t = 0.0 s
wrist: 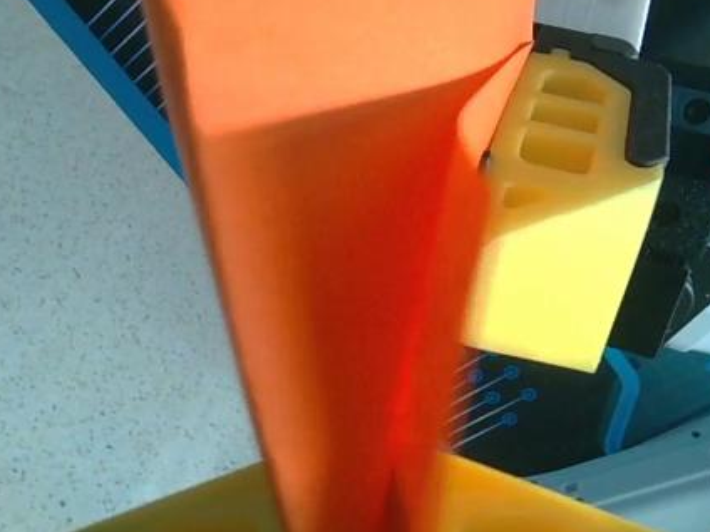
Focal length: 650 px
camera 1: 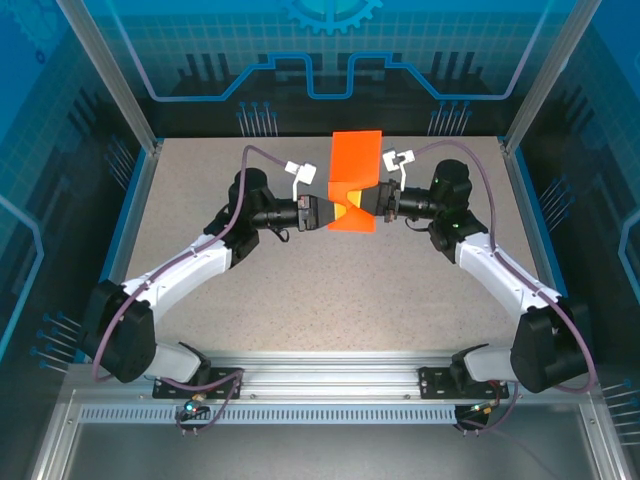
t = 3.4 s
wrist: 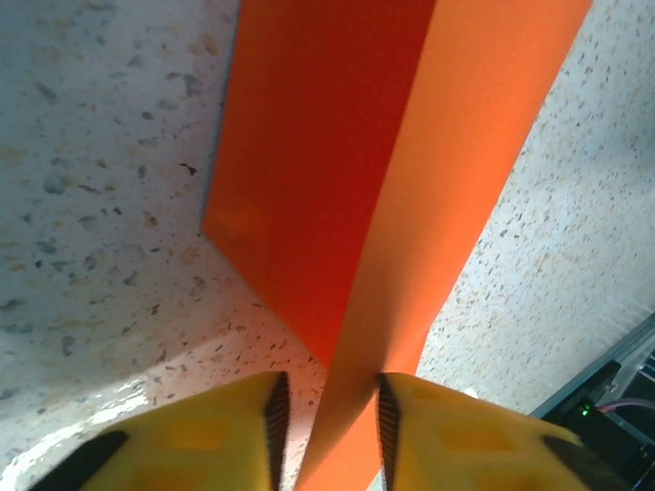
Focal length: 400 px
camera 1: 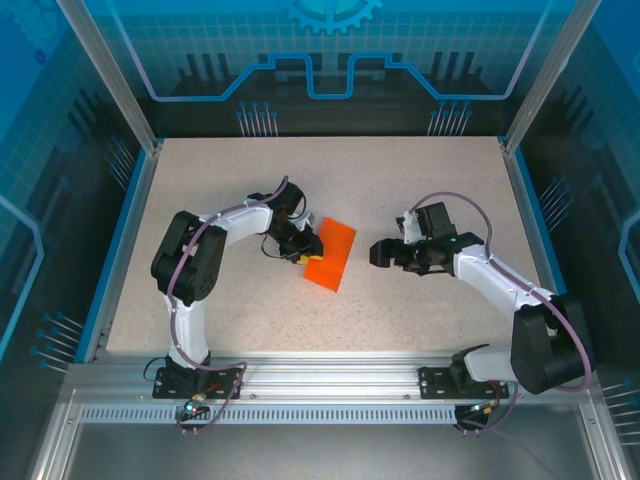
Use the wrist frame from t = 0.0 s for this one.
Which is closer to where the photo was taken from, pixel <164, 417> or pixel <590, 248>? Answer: The closer one is pixel <590, 248>.
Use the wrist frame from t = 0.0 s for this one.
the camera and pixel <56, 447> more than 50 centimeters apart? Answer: nope
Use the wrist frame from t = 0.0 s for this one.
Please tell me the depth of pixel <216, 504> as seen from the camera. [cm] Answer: 7.2 centimeters, roughly.
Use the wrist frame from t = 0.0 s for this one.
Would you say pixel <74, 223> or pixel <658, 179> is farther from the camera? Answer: That would be pixel <74, 223>.
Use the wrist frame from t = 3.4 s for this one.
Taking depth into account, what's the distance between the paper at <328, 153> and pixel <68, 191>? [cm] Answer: Just about 4.4 centimeters.
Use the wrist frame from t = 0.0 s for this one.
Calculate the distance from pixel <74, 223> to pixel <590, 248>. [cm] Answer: ~48.6 centimeters
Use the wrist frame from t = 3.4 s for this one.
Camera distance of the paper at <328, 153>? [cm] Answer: The depth is 6.2 centimeters.
